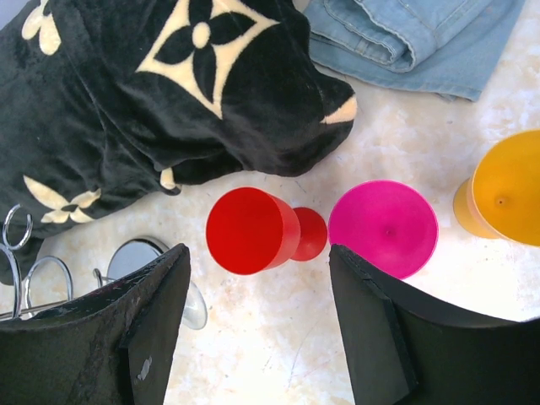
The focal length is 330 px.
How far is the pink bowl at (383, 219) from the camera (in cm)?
25.2
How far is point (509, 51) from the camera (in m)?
0.38
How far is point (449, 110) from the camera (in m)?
0.40
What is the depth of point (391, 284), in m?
0.10
